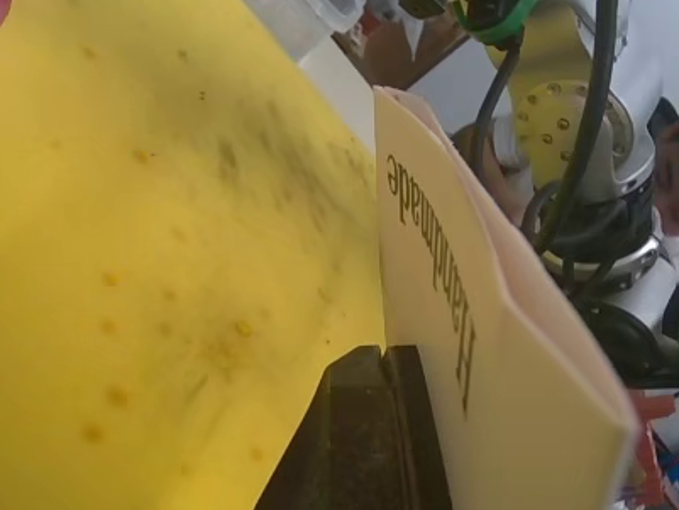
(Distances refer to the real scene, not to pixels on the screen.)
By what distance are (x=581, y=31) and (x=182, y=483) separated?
23.3 centimetres

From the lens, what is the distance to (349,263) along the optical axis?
0.357 metres

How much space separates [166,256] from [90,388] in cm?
6.8

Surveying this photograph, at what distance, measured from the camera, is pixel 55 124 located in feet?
0.767

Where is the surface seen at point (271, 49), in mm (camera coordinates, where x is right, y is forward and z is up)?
(-45, 467, 136)

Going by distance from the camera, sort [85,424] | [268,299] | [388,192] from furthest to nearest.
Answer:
[268,299] → [85,424] → [388,192]

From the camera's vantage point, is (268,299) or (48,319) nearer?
(48,319)

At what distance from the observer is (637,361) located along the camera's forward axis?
1.232 ft

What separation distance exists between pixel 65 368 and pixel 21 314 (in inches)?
0.72

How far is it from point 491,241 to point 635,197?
0.992 feet

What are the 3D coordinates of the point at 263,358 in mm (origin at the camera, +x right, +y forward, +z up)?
(-28, 250, -40)

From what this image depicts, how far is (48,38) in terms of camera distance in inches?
10.22

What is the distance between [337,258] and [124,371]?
169 millimetres

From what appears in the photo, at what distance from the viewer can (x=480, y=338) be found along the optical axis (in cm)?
6.1

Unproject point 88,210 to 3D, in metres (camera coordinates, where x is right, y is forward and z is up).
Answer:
(-0.082, 0.222, 0.014)

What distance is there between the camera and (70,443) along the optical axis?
0.166 metres

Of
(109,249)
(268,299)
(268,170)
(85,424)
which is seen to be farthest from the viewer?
(268,170)

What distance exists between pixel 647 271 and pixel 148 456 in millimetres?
299

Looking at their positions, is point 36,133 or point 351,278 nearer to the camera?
point 36,133

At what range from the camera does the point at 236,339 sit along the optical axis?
0.244 m

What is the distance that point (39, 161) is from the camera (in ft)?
0.714

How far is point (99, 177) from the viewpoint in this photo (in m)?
0.236

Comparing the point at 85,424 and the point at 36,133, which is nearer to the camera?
the point at 85,424
